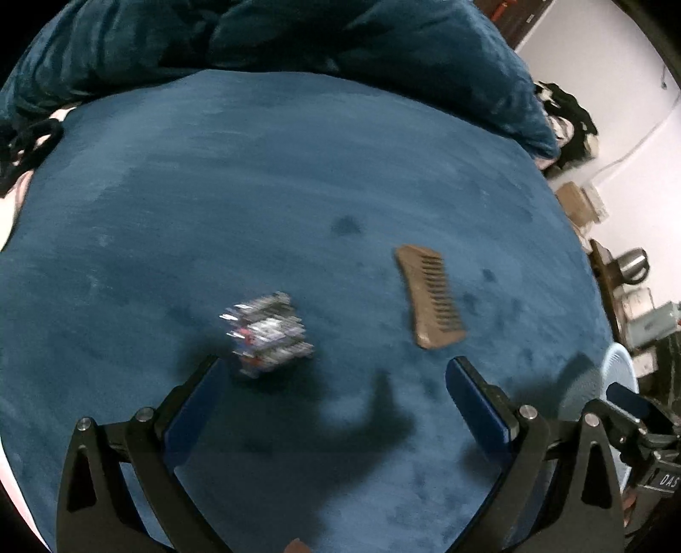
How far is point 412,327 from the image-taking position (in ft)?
0.652

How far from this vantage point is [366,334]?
0.186 m

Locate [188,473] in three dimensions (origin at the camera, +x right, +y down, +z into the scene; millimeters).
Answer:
(-93, 117, 111)

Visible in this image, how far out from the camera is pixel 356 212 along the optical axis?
0.234 m

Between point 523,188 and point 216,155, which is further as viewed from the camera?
point 523,188

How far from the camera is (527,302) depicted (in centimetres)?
25.1

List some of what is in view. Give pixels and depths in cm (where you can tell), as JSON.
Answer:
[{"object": "brown wooden comb", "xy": [430, 296], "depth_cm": 20.9}, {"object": "kettle", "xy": [634, 263]}, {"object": "rumpled blue blanket", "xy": [298, 34]}]

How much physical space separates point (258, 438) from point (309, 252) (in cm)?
14.0

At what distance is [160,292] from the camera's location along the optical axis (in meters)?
0.156

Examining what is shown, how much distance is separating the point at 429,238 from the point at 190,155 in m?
0.260

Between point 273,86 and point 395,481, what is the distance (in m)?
0.495

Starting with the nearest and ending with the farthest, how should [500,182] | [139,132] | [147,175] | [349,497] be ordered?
[349,497]
[147,175]
[139,132]
[500,182]

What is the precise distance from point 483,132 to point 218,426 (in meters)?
0.677

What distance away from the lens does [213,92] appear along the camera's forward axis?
0.901ft

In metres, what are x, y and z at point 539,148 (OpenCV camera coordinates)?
(0.611, -0.414, 0.540)

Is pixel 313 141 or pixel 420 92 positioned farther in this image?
pixel 420 92

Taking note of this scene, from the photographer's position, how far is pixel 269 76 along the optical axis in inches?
12.80

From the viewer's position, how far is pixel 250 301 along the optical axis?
6.81 inches
